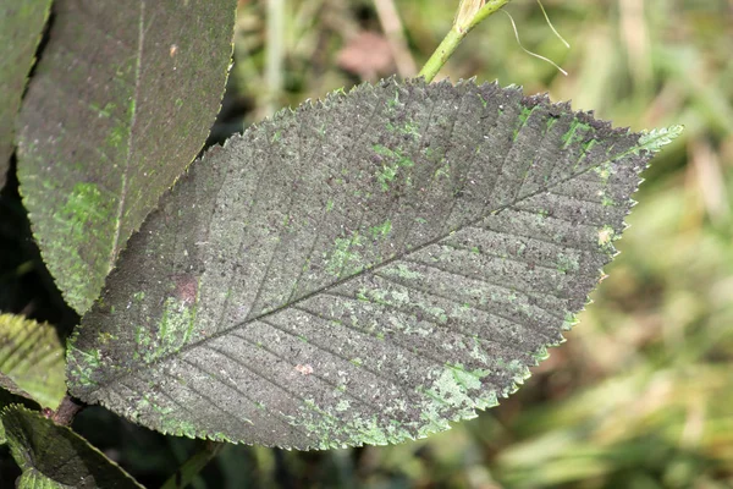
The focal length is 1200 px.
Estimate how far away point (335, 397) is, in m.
0.191
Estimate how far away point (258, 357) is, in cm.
19.1
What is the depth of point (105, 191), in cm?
19.5
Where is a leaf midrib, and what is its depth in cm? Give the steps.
Pixel: (369, 269)
Edge pixels: (98, 386), (640, 148)
Size in pixels = √((640 - 98)² + (386 - 148)²) = 592 px
True size ≈ 9.4 cm
Distance from the camera = focal length × true size / size in pixels = 1200 × 9.4 / 592 = 19.1 cm
